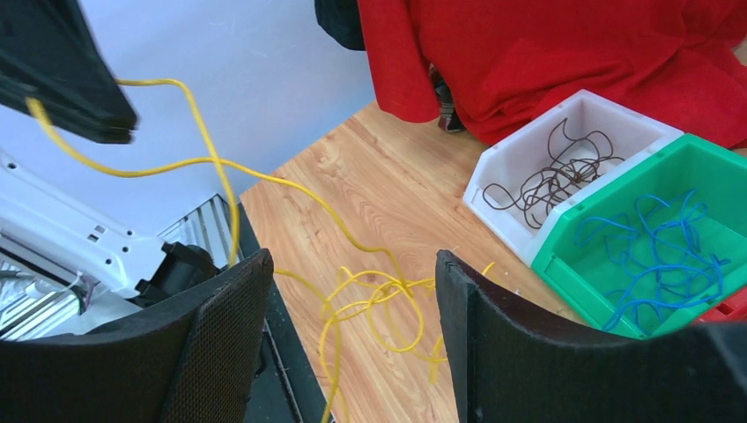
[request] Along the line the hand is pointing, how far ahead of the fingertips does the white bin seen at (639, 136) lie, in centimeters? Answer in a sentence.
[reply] The forward offset of the white bin seen at (639, 136) from the gripper's fingertips along the gripper's axis is 21.9 cm.
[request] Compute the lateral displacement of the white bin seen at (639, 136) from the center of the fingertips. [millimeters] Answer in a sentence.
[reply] For the fingers to line up with the white bin seen at (639, 136), the hand should shift 275 mm to the right.
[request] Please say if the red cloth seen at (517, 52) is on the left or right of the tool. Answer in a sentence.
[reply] To bring the tool in line with the red cloth seen at (517, 52), nudge it right.
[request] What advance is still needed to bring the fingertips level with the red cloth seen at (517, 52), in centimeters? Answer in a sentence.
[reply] The axial distance from the jaws to the red cloth seen at (517, 52) is 35.8 cm.
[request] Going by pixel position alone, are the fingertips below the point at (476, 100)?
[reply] Yes.
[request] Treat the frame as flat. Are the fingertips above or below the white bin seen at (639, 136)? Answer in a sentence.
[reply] In the frame, the fingertips are below the white bin seen at (639, 136).
